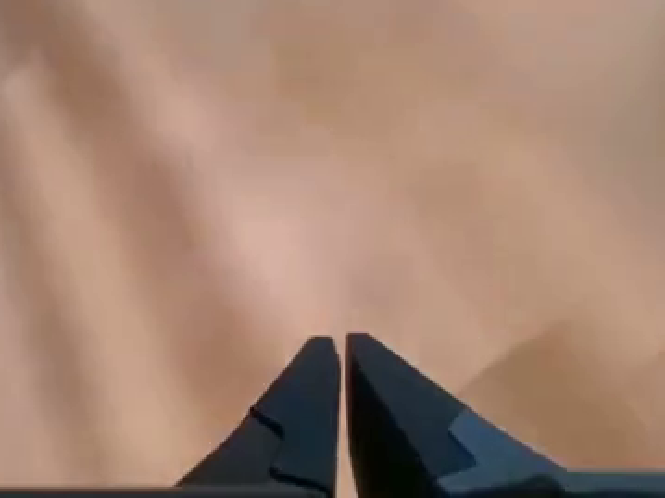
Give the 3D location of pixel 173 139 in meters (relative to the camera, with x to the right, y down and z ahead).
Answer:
(-0.068, -0.046, 0.252)

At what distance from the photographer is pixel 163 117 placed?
258 mm

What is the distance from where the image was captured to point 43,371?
0.22 metres

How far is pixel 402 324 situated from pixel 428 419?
126mm

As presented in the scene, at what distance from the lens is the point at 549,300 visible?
0.19m

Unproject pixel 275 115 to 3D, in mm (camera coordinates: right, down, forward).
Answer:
(-24, -54, 244)

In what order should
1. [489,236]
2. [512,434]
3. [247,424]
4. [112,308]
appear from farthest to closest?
[112,308] → [489,236] → [512,434] → [247,424]

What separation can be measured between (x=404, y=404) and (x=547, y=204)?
144 millimetres

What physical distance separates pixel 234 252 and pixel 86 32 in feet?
0.51

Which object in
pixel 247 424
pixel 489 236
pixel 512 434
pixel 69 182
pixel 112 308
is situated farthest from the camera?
pixel 69 182

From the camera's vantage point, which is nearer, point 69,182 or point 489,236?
point 489,236

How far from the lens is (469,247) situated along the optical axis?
204 millimetres

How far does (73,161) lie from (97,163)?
0.01m

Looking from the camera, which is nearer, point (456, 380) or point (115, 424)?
point (456, 380)

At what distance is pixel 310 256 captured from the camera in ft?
0.71

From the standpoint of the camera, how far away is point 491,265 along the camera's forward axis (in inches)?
7.85

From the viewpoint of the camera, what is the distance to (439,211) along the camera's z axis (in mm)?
211

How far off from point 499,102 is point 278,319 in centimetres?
11.0

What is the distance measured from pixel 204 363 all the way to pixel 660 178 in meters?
0.16

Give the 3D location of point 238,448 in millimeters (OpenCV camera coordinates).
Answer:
(-10, 22, 64)

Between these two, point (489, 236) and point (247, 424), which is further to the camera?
point (489, 236)

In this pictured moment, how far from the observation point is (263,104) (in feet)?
0.81

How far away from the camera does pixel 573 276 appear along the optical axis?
0.631 feet
